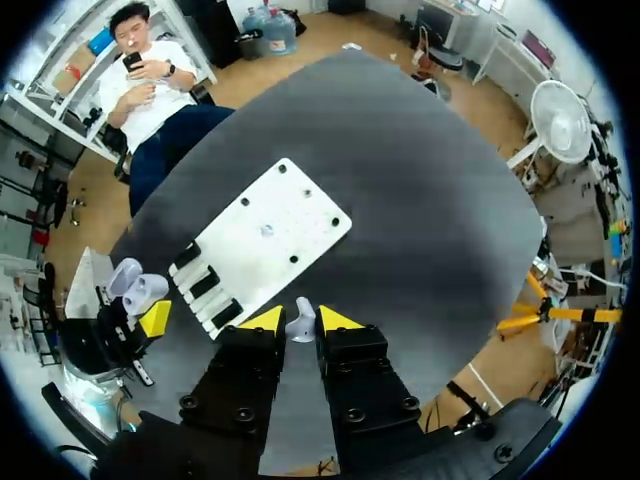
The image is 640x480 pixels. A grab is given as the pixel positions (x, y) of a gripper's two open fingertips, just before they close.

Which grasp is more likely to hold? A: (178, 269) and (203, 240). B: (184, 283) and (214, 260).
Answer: A

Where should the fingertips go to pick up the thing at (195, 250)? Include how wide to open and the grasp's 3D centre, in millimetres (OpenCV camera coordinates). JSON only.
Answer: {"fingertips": [[185, 247], [197, 266]], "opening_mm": 43, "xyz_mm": [-198, 40, 319]}

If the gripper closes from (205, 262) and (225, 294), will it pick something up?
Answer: Yes

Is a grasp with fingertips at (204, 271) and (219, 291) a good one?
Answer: Yes

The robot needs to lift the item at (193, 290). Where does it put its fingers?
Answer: [[203, 273], [217, 293]]

